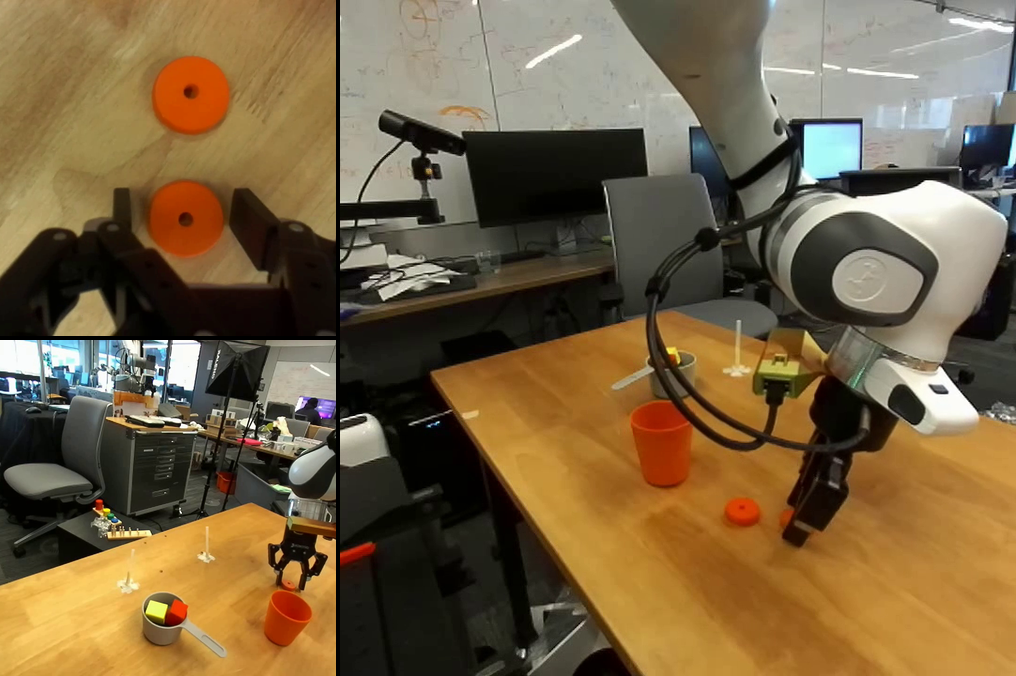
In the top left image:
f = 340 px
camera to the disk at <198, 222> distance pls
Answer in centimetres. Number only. 16
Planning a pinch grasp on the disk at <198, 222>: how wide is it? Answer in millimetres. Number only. 36
